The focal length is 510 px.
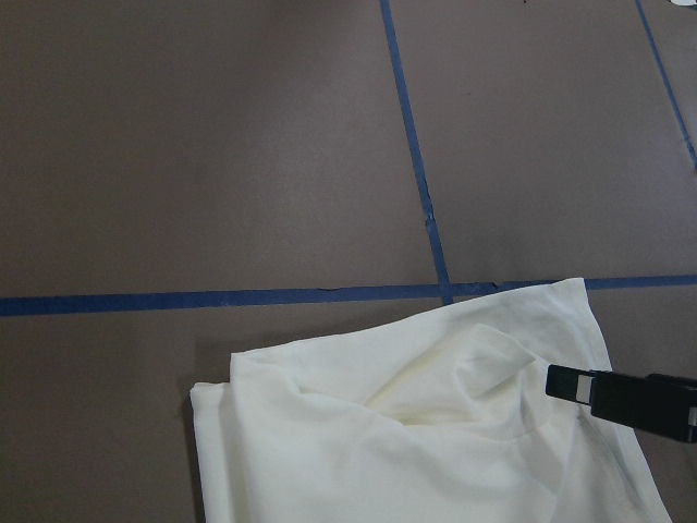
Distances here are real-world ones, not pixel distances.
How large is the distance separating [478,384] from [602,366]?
134mm

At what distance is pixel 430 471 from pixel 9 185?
1.003 feet

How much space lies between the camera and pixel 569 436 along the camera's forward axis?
386mm

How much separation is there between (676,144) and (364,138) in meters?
0.422

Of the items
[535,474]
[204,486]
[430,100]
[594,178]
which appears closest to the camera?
[204,486]

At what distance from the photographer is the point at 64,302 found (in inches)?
10.93

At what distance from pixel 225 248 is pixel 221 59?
14.9 centimetres

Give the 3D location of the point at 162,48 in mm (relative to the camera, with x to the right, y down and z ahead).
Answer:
(-130, -151, 354)

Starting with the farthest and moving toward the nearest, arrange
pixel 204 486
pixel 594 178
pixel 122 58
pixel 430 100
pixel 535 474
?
pixel 594 178 → pixel 430 100 → pixel 535 474 → pixel 122 58 → pixel 204 486

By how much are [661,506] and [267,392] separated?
334mm

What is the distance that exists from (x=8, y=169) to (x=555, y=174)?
44.0 centimetres

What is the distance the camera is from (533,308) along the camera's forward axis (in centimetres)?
41.0

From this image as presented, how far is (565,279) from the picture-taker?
1.429 feet

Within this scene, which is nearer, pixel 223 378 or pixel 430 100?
pixel 223 378

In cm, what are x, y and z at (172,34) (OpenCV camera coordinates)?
(-12.6, -16.4, 36.1)

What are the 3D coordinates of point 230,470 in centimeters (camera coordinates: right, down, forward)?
(-6.5, 11.3, 27.9)

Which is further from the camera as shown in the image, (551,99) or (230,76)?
(551,99)

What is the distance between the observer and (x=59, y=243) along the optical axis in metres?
0.286

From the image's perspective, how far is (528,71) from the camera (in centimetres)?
52.0

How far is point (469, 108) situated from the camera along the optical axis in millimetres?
465

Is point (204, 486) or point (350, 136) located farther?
point (350, 136)

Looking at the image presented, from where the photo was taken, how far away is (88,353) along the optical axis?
0.274 meters

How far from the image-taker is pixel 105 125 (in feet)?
1.049
